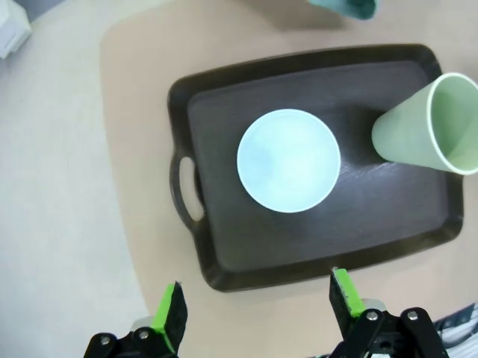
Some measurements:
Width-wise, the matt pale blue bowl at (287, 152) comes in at 131 mm.
